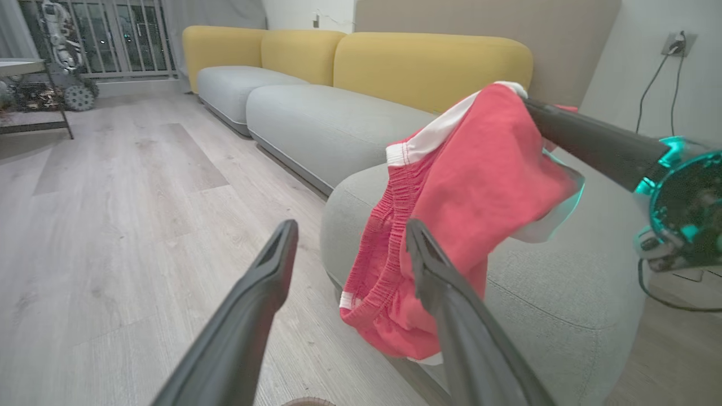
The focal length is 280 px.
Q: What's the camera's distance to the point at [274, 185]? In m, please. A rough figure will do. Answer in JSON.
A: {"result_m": 1.3}
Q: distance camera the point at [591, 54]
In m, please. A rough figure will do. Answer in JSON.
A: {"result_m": 1.1}
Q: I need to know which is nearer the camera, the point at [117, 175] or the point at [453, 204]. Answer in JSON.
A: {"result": "point at [453, 204]"}
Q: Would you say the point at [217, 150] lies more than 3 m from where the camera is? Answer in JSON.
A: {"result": false}
